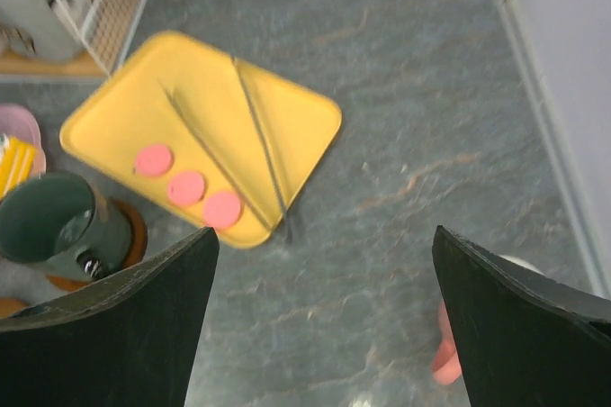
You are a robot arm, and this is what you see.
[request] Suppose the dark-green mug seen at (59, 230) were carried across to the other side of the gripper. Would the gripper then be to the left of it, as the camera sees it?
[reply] yes
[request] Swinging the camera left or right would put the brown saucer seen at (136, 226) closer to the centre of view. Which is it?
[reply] left
